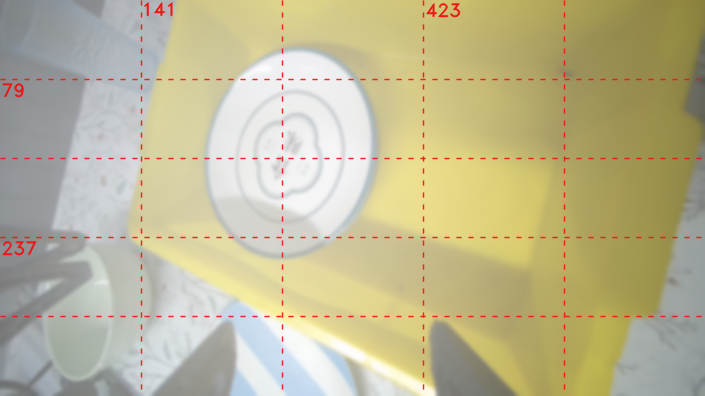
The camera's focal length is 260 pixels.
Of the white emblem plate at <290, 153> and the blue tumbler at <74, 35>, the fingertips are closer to the white emblem plate.
